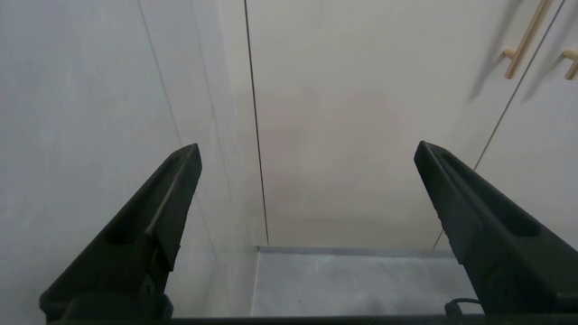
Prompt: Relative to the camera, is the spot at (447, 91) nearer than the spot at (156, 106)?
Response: No.

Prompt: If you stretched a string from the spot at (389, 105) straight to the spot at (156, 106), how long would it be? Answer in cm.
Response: 35.4

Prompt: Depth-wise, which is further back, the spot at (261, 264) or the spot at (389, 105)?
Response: spot at (261, 264)

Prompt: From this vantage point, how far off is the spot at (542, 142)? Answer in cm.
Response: 49.4

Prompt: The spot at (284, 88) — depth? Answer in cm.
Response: 43.9

